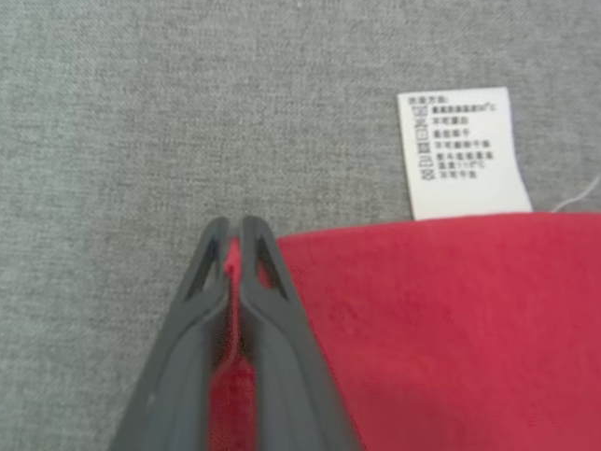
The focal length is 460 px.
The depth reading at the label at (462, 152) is 4 inches.
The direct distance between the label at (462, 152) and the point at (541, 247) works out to 1 inch.
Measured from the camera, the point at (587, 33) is 5 inches away.
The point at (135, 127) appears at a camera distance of 4 inches.
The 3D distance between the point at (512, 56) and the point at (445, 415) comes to 3 inches.
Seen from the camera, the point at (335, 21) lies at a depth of 4 inches.
